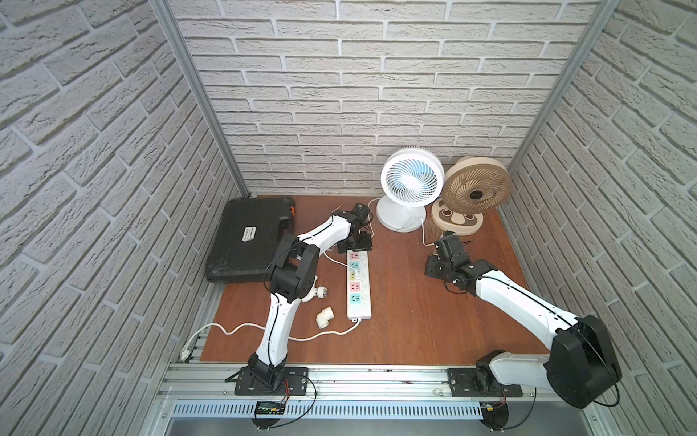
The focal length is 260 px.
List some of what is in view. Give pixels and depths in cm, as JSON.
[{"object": "beige bear desk fan", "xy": [473, 188], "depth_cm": 92.3}, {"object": "black plastic tool case", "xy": [252, 236], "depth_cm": 98.6}]
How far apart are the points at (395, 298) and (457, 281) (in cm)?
34.4
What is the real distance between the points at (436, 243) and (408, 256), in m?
0.34
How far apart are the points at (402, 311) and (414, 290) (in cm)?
9.1
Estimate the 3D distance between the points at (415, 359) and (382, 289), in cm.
24.2
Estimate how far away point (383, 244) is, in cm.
106.4
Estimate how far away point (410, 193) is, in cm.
94.9
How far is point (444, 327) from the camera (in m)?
0.86
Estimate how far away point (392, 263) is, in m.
1.02
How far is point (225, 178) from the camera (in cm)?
109.9
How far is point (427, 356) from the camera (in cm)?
80.4
